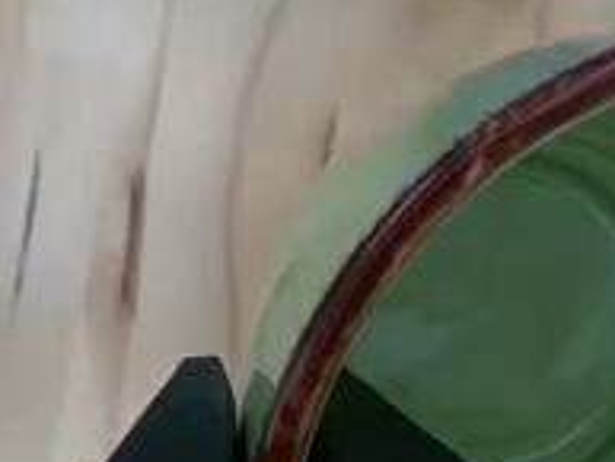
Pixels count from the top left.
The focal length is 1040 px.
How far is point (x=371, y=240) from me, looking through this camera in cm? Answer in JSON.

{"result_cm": 7.9}

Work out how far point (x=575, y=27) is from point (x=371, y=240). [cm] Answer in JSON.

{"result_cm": 15.2}

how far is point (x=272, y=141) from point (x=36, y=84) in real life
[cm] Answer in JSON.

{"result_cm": 4.8}

